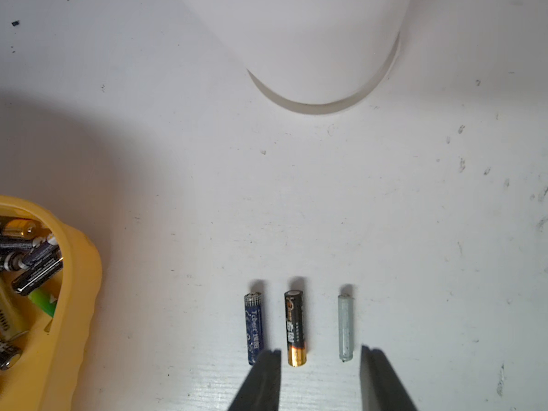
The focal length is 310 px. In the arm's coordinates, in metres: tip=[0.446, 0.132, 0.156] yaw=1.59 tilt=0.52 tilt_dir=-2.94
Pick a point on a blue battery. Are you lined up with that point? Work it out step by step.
Blue battery: at (253, 299)
Spot straight below the gripper: (336, 270)
Gap right in the image ≈ -0.061 m
Gap up in the image ≈ -0.021 m
Image right, in the arm's axes = (cos(yaw), sin(yaw)) = (cos(1.59), sin(1.59)) = (-0.019, 1.000)
Image up, in the arm's axes = (-sin(yaw), cos(yaw)) = (-1.000, -0.019)
Move = gap right × image right + gap up × image up = -0.061 × (-0.019, 1.000) + (-0.021) × (-1.000, -0.019) = (0.022, -0.061) m
Goal = tip + move = (0.446, 0.132) + (0.022, -0.061) = (0.468, 0.071) m
Distance to move = √(0.022² + (-0.061)²) = 0.065 m
Lined up (within 0.02 m)? 0.065 ≥ 0.02, so no
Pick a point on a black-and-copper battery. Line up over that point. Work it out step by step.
Black-and-copper battery: at (296, 343)
Spot straight below the gripper: (336, 270)
Gap right in the image ≈ -0.028 m
Gap up in the image ≈ -0.049 m
Image right, in the arm's axes = (cos(yaw), sin(yaw)) = (cos(1.59), sin(1.59)) = (-0.019, 1.000)
Image up, in the arm's axes = (-sin(yaw), cos(yaw)) = (-1.000, -0.019)
Move = gap right × image right + gap up × image up = -0.028 × (-0.019, 1.000) + (-0.049) × (-1.000, -0.019) = (0.050, -0.027) m
Goal = tip + move = (0.446, 0.132) + (0.050, -0.027) = (0.496, 0.105) m
Distance to move = √(0.050² + (-0.027)²) = 0.057 m
Lined up before the move (within 0.02 m)? 0.057 ≥ 0.02, so no
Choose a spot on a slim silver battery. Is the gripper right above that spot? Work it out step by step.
Slim silver battery: at (345, 301)
Spot straight below the gripper: (336, 270)
Gap right in the image ≈ 0.008 m
Gap up in the image ≈ -0.020 m
Image right, in the arm's axes = (cos(yaw), sin(yaw)) = (cos(1.59), sin(1.59)) = (-0.019, 1.000)
Image up, in the arm's axes = (-sin(yaw), cos(yaw)) = (-1.000, -0.019)
Move = gap right × image right + gap up × image up = 0.008 × (-0.019, 1.000) + (-0.020) × (-1.000, -0.019) = (0.020, 0.008) m
Goal = tip + move = (0.446, 0.132) + (0.020, 0.008) = (0.466, 0.140) m
Distance to move = √(0.020² + 0.008²) = 0.022 m
Lined up (within 0.02 m)? 0.022 ≥ 0.02, so no
